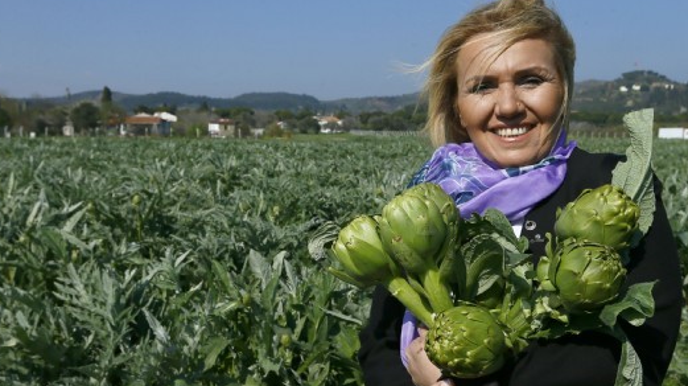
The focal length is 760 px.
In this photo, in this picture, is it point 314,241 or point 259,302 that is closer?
point 314,241

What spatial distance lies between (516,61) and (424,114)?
86 cm

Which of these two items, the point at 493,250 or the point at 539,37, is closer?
the point at 493,250

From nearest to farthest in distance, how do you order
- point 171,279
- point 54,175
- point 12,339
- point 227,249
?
point 12,339
point 171,279
point 227,249
point 54,175

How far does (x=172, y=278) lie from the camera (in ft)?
8.52

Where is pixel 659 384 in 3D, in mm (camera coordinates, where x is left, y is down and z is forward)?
(-590, 357, 1403)

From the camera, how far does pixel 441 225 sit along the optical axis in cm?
109

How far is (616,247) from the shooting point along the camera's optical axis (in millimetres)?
1163

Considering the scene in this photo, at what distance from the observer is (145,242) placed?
3569mm

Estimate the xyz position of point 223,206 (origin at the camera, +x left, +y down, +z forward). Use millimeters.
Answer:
(614, 71, 3924)

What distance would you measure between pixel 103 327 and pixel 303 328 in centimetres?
58

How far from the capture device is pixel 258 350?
2.27m

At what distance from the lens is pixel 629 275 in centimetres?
136

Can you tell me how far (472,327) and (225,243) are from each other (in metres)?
2.29

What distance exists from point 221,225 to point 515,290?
2.68 meters

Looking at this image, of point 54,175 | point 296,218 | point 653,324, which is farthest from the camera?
point 54,175

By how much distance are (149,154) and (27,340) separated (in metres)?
12.2

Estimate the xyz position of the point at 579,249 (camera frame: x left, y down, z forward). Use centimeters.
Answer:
(-33, 8, 105)

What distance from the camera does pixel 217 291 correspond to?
8.10ft

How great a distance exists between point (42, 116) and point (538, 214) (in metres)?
79.4

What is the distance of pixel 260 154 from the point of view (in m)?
13.5

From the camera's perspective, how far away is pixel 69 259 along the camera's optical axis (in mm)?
3065

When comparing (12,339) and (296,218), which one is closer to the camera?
(12,339)
